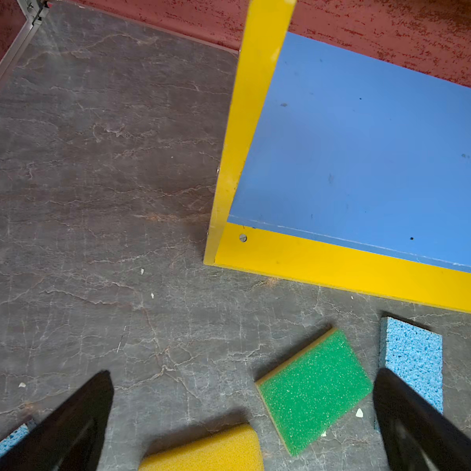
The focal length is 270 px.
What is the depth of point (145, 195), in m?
0.34
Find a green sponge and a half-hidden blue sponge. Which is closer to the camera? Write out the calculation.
Green sponge: pixel (320, 383), depth ≈ 28.5 cm
Half-hidden blue sponge: pixel (409, 345), depth ≈ 32.2 cm
Compare the depths: 28.5 < 32.2
Closer to the camera: green sponge
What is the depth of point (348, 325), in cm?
33.2
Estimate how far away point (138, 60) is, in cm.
40.5
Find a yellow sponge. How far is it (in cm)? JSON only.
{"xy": [228, 450], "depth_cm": 24.6}
